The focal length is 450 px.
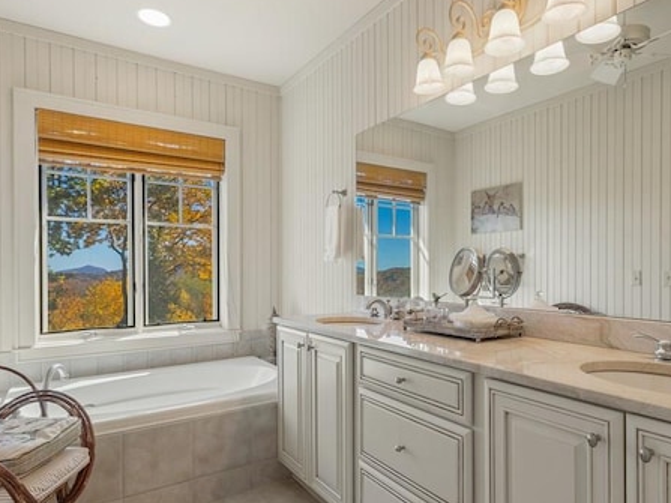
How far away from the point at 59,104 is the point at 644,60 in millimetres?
3148

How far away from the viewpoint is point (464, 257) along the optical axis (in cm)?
201

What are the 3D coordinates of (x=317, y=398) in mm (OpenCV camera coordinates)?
(-79, 695, 2098)

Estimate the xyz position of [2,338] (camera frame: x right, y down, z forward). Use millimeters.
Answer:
(-1977, 527, 2812)

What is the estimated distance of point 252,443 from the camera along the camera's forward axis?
2490mm

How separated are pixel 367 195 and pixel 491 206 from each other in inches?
35.2

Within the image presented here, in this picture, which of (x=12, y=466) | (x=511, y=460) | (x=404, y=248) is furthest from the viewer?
(x=404, y=248)

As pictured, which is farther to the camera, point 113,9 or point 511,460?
point 113,9

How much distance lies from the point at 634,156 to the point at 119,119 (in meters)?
3.01

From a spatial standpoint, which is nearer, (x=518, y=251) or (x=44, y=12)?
(x=518, y=251)

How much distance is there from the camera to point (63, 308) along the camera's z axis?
309 cm

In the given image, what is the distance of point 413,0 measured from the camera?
91.8 inches

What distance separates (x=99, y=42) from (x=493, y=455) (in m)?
3.31

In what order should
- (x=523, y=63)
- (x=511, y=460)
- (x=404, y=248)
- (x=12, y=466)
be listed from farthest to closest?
1. (x=404, y=248)
2. (x=523, y=63)
3. (x=12, y=466)
4. (x=511, y=460)

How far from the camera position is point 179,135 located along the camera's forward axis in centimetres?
335

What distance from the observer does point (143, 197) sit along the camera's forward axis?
3343mm

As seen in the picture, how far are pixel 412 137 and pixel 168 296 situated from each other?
85.2 inches

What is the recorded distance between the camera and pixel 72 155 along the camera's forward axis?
3.03m

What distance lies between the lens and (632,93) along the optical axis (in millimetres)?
1423

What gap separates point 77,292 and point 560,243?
299 cm

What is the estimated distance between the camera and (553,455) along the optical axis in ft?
3.45

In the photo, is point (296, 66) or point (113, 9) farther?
point (296, 66)

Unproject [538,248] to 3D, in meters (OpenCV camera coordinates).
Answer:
(0.80, -0.01, 1.72)
